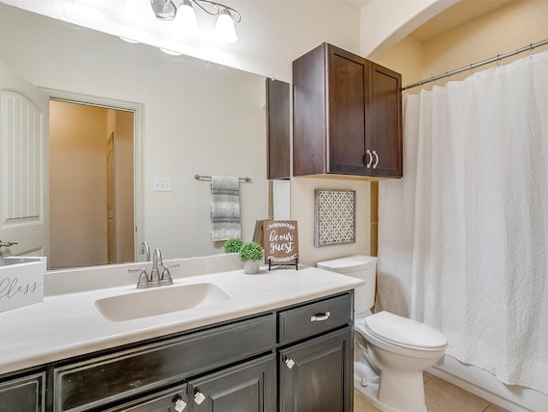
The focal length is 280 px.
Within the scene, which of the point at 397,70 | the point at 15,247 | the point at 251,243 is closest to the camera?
the point at 15,247

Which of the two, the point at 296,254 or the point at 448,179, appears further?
the point at 448,179

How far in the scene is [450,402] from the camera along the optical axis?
1.80 m

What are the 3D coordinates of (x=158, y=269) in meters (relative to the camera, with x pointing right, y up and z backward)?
(-0.54, -0.30, -1.32)

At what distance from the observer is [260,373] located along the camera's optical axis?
1.07 meters

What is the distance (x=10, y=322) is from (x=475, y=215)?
2.32m

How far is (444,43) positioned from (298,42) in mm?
1633

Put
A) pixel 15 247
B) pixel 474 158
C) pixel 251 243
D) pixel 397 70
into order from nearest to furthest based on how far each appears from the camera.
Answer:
pixel 15 247, pixel 251 243, pixel 474 158, pixel 397 70

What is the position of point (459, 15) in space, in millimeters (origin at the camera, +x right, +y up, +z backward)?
(1521, 1552, -2325)

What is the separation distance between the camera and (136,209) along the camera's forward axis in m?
1.37

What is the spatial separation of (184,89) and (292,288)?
1144 mm

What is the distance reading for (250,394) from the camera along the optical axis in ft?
3.42

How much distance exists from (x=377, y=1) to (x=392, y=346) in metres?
2.26

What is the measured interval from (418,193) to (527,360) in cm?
113

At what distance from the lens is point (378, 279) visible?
7.67 ft

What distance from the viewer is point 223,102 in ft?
5.29

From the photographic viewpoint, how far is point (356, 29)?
6.91ft

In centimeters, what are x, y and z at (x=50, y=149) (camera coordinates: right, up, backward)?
(-94, 24, -119)

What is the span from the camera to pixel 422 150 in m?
2.03

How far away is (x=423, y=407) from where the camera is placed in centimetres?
166

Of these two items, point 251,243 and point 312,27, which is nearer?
point 251,243

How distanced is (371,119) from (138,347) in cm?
169

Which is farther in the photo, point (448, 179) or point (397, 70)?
point (397, 70)
